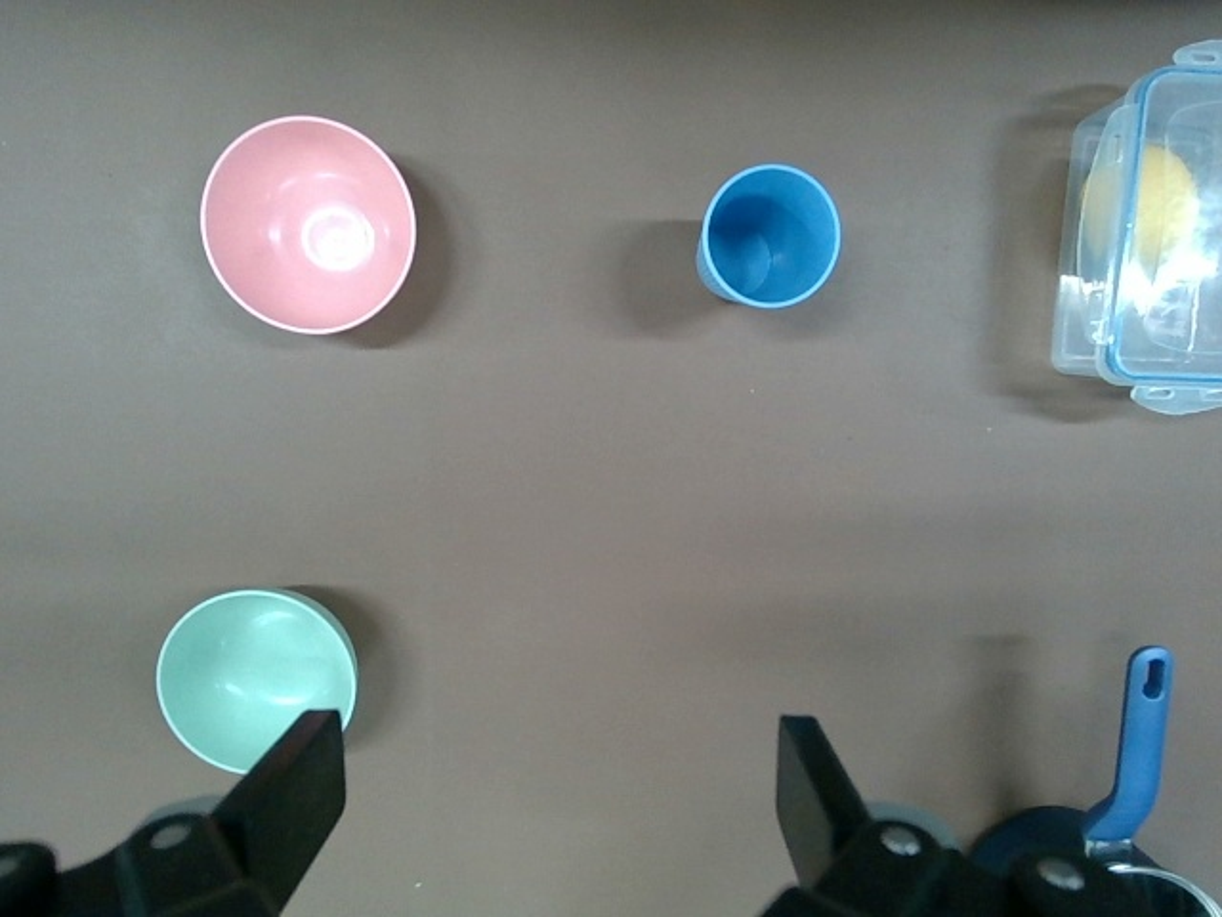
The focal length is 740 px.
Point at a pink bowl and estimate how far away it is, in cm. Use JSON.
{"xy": [308, 214], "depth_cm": 51.0}
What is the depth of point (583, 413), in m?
0.547
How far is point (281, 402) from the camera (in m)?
0.534
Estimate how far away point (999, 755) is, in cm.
60.4
